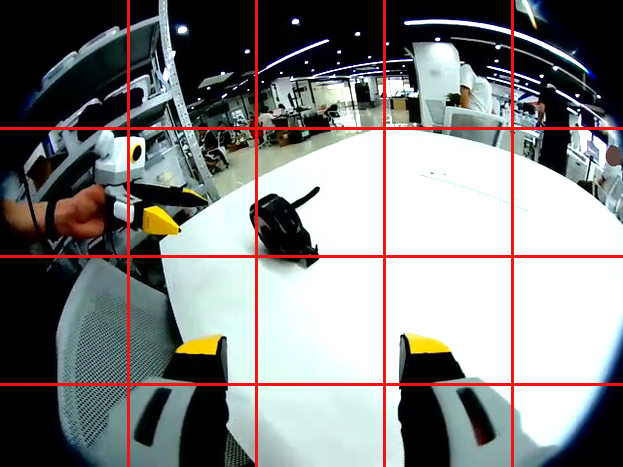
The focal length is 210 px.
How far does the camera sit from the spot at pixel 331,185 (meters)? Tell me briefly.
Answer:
Estimated at 0.483 metres.
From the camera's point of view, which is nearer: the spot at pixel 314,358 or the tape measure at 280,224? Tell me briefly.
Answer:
Going with the spot at pixel 314,358.
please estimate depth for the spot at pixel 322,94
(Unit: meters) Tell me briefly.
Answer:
5.045 metres.
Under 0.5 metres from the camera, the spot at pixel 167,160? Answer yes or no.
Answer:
No.
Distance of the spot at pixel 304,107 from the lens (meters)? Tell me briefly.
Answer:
I'd estimate 4.638 metres.
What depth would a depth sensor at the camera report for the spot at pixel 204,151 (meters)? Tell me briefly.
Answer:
Estimated at 3.665 metres.
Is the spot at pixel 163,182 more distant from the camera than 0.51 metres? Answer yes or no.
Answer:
Yes.
